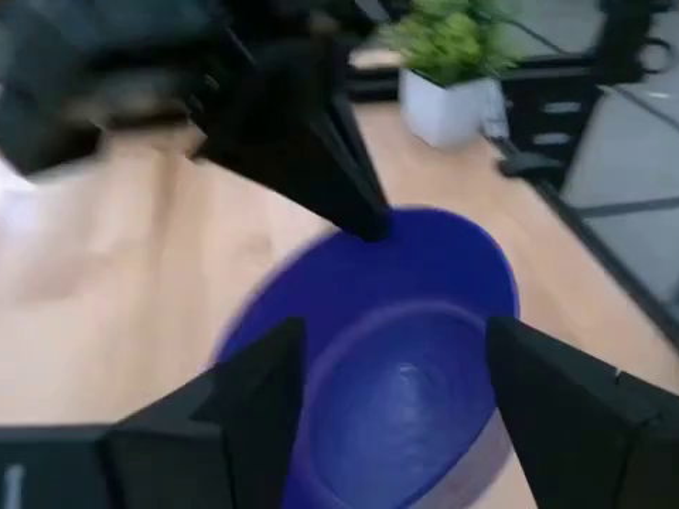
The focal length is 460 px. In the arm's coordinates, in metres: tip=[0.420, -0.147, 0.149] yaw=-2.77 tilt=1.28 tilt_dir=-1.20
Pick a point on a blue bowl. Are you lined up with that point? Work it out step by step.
Blue bowl: at (398, 297)
Spot straight below the gripper: (390, 471)
Gap right in the picture ≈ 0.005 m
Gap up in the picture ≈ 0.059 m
Picture right, in the arm's axes = (cos(yaw), sin(yaw)) = (cos(-2.77), sin(-2.77)) = (-0.932, -0.363)
Picture up, in the arm's axes = (-sin(yaw), cos(yaw)) = (0.363, -0.932)
Move = gap right * picture right + gap up * picture up = 0.005 * (-0.932, -0.363) + 0.059 * (0.363, -0.932) = (0.017, -0.057) m
Goal = tip + move = (0.420, -0.147) + (0.017, -0.057) = (0.437, -0.204) m
Length of the move = sqrt(0.017^2 + (-0.057)^2) = 0.059 m
Lined up (within 0.02 m)? 0.059 >= 0.02, so no
